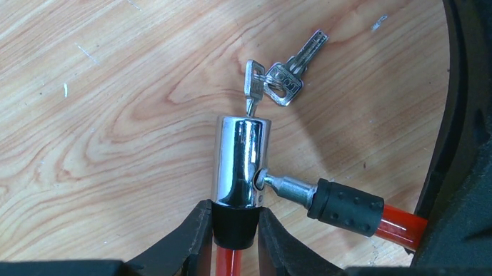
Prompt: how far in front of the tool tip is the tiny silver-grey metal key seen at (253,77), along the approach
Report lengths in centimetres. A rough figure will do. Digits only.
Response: 5

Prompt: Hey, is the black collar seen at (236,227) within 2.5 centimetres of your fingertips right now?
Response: yep

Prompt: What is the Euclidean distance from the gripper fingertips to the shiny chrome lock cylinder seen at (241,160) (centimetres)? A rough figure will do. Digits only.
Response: 3

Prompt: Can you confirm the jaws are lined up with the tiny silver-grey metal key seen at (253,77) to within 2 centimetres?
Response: nope

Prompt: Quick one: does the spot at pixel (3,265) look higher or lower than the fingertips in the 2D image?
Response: lower

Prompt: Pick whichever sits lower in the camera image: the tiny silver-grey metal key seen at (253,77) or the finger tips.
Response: the finger tips

